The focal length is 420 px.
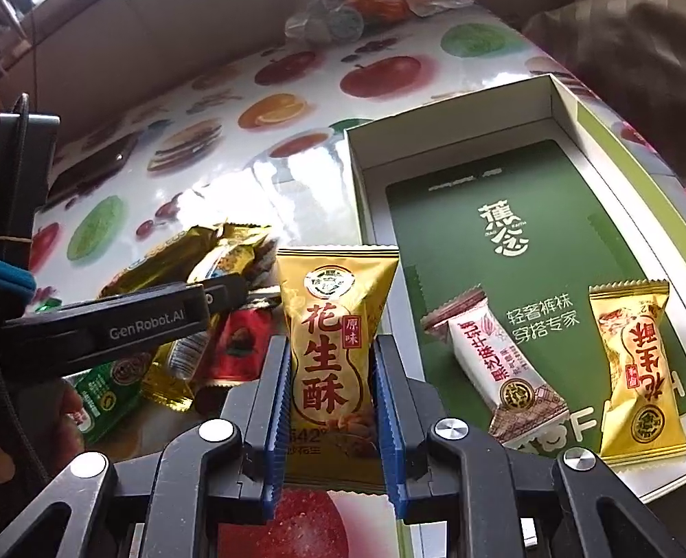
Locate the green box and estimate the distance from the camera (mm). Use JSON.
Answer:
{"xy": [590, 157], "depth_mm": 219}

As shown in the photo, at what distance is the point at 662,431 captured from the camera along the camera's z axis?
0.12 meters

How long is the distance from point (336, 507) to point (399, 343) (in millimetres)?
82

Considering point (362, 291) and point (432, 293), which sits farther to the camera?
point (432, 293)

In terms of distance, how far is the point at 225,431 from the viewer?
0.08 m

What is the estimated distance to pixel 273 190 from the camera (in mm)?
313

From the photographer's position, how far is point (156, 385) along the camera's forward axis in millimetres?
202

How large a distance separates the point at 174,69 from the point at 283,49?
0.678ft

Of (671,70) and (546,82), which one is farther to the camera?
(671,70)

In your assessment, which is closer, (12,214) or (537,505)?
(537,505)

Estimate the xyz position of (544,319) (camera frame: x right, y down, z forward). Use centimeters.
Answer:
(9.3, 2.0, 18.0)

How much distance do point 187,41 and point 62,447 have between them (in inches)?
24.63

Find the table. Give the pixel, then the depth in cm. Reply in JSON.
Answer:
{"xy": [192, 198], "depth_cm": 34.6}

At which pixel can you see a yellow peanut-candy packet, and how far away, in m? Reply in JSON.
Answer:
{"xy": [334, 356], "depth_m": 0.111}

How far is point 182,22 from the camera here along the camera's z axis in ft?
1.75

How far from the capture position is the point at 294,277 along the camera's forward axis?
0.13m

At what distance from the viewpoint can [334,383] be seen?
10.7cm

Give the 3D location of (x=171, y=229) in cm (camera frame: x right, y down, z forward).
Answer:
(-14.2, -3.9, 32.7)

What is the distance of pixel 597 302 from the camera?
0.539 ft

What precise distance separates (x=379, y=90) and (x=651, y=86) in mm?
380

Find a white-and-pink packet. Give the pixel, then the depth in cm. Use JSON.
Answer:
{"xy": [498, 366], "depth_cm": 15.8}
